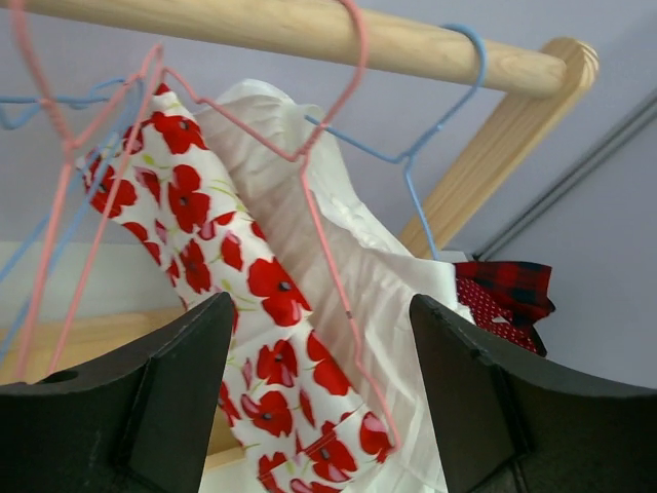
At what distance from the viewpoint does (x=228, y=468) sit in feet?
1.85

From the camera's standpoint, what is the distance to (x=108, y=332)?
591mm

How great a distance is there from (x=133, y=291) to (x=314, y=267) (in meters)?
0.43

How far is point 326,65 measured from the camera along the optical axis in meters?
0.50

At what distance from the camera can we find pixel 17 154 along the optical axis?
506mm

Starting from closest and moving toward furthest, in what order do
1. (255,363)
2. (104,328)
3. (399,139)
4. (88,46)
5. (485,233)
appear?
(255,363) < (88,46) < (104,328) < (399,139) < (485,233)

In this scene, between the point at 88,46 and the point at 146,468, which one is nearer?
the point at 146,468

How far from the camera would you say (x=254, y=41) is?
180 mm

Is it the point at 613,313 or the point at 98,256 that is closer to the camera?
the point at 98,256

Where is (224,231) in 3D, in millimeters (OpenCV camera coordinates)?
(-91, -16, 345)

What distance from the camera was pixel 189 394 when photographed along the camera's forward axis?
0.331ft

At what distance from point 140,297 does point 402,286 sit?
506 millimetres

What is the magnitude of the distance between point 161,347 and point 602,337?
0.92 metres

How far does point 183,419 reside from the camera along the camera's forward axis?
96 millimetres

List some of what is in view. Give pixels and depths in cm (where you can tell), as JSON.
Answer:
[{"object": "blue hanger", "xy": [421, 144]}, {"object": "plain white skirt", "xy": [349, 258], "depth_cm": 33.1}, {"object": "pink wire hanger", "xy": [305, 178]}]

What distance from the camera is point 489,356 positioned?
8.6cm

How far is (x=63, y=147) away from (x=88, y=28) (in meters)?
0.18

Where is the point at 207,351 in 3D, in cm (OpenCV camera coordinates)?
(-3.6, 2.9, 11.6)
